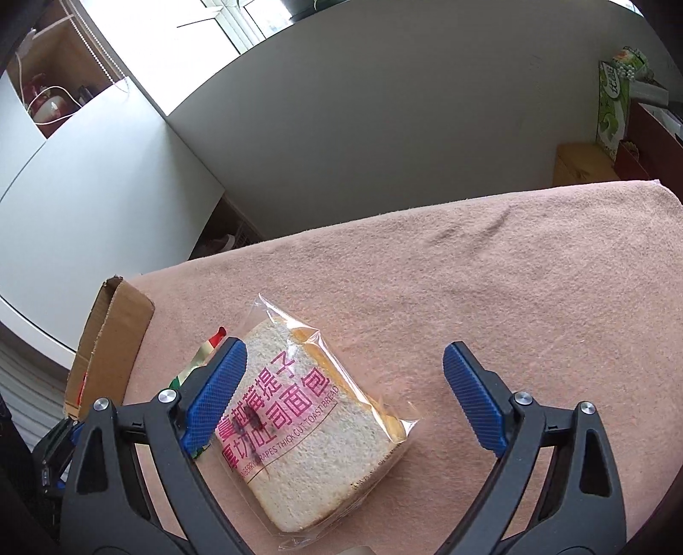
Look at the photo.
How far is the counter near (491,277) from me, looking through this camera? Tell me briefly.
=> The depth is 0.130 meters.
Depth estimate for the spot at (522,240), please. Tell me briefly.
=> Looks like 0.133 meters.
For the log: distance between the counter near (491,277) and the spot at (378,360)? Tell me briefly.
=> Around 0.078 meters, point to point.
